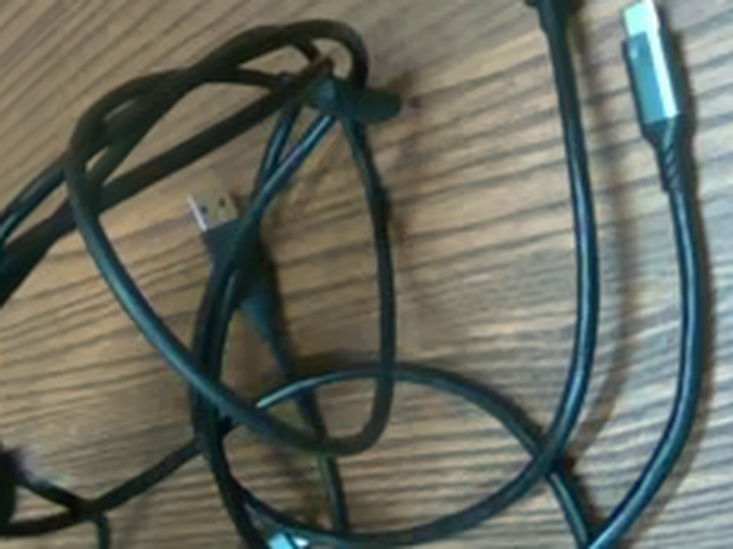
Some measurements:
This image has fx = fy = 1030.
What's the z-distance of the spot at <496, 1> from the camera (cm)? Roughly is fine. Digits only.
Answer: 26
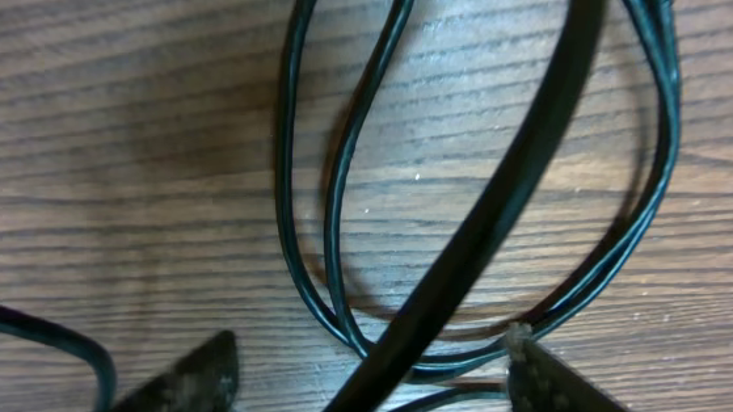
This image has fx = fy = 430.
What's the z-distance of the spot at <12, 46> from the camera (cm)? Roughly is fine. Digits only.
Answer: 12
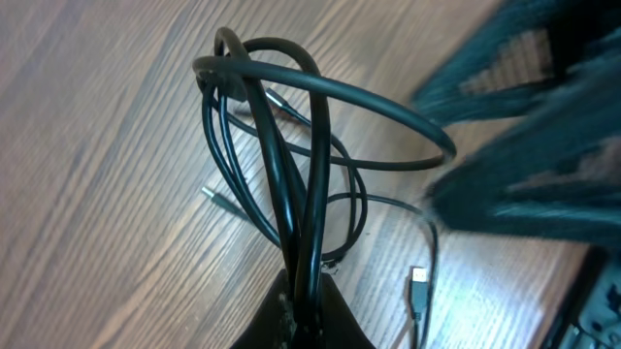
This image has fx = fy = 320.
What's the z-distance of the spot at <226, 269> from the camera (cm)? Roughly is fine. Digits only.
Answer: 30
